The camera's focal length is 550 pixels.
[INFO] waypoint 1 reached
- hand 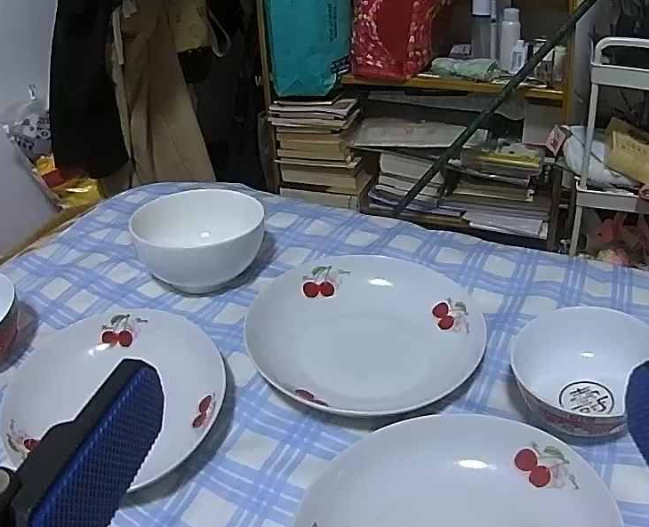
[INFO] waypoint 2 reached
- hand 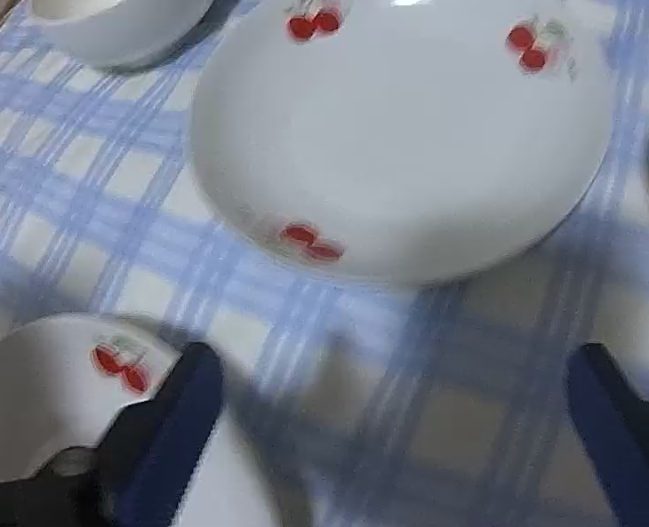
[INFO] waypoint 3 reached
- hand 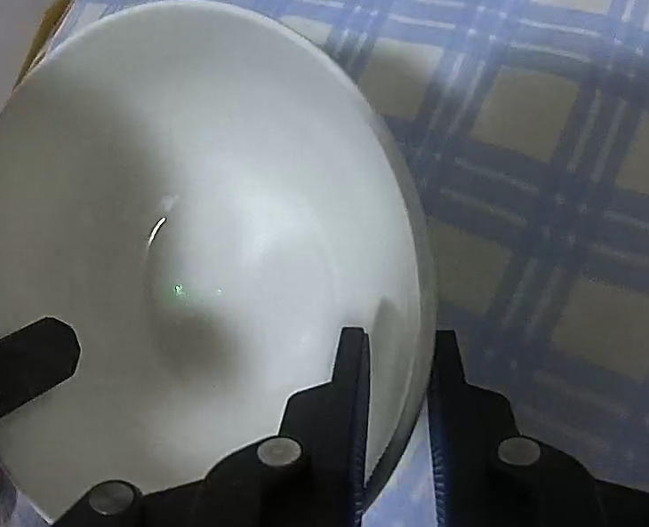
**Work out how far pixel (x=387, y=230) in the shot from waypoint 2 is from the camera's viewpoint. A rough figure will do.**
23 cm

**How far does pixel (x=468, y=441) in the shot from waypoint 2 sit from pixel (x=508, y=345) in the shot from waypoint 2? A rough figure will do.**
4 cm

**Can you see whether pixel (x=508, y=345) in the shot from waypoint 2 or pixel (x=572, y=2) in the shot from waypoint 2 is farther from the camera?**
pixel (x=572, y=2) in the shot from waypoint 2

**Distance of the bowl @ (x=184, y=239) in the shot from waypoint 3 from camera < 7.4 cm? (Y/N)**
N

